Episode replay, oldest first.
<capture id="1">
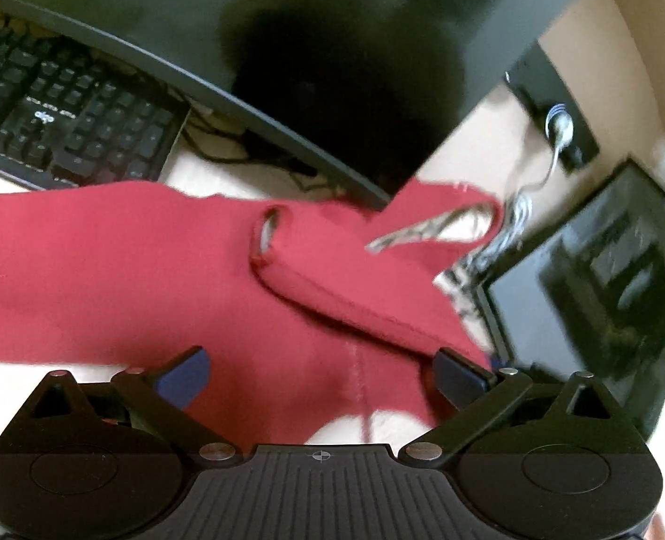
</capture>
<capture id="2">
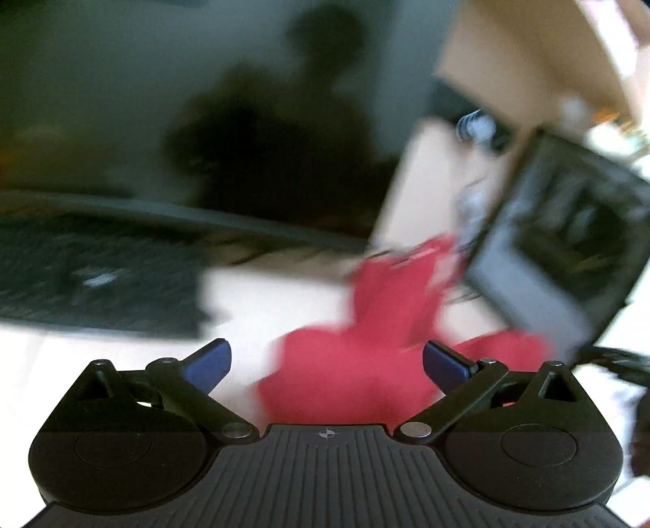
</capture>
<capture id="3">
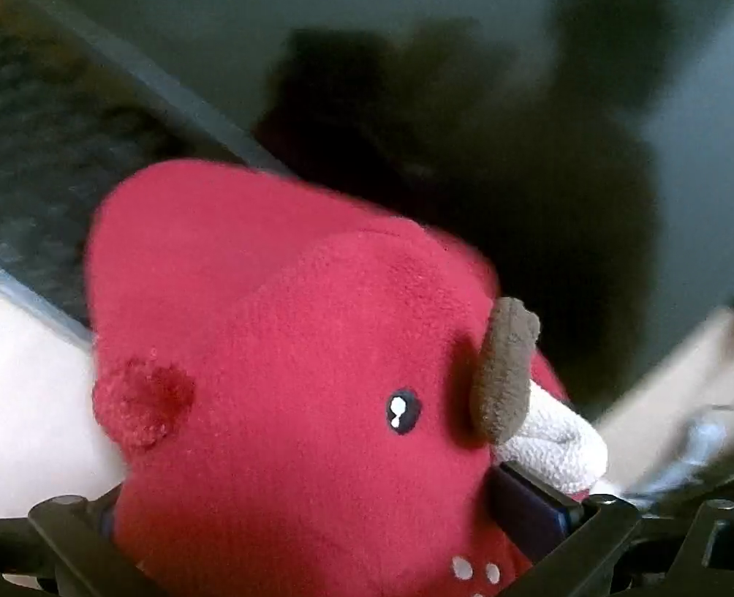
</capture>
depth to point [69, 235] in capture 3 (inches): 9.3
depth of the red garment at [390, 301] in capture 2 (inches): 13.7
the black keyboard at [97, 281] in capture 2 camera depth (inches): 9.4
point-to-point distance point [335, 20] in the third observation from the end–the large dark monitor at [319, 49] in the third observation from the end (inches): 1.0
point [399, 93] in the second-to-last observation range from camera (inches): 11.9
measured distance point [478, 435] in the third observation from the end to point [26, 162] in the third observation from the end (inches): 10.2
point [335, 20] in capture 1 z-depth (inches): 8.0
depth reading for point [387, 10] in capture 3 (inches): 11.5
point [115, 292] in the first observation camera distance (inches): 7.0
